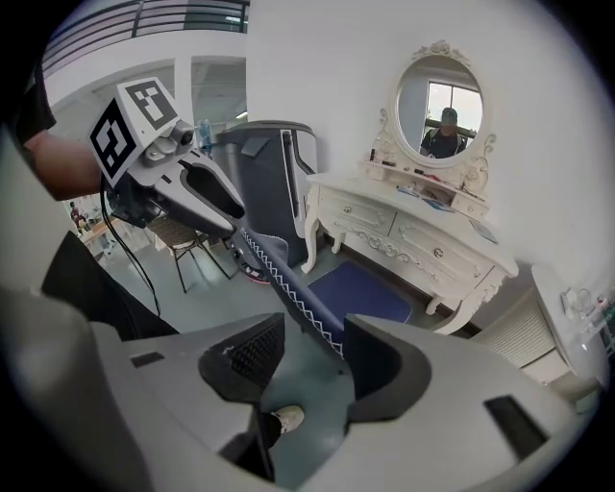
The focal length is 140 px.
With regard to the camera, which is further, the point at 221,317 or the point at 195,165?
the point at 221,317

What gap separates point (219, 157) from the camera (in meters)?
0.611

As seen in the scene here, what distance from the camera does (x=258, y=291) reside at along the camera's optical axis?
39.99 inches

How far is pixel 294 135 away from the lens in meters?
0.721

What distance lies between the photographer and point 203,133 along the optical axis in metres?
0.568

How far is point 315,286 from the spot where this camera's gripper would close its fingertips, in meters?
0.538

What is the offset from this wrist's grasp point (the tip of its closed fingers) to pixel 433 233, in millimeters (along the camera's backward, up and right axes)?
(-303, 90, 426)

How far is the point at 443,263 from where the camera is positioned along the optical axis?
405 mm

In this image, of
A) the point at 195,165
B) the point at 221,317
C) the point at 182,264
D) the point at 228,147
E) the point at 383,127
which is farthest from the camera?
the point at 182,264

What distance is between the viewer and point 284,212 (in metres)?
0.937

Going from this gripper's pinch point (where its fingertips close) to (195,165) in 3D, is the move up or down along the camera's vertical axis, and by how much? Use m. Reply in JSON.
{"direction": "up", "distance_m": 0.149}

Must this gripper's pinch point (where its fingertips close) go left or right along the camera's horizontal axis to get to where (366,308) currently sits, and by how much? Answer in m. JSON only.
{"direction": "right", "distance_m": 0.231}

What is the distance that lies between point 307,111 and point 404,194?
101.8 centimetres

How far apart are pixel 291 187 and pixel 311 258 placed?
0.519m

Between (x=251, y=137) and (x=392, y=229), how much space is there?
771 mm

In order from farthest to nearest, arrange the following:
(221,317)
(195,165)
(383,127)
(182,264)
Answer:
(182,264) > (221,317) > (383,127) > (195,165)

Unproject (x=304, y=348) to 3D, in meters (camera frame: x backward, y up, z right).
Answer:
(-0.752, -0.613, -0.042)

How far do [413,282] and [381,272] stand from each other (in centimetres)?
27.2

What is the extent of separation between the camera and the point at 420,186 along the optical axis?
656mm

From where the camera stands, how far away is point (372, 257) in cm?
118.9

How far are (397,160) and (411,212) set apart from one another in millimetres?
473

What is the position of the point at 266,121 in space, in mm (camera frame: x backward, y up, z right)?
(-616, 654, -236)

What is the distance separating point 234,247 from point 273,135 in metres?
0.859

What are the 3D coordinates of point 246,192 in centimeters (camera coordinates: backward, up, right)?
(-72.8, 28.4, -35.3)

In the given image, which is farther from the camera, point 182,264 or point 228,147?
point 182,264

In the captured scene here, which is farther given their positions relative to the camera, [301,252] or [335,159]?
[301,252]

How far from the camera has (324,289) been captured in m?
0.613
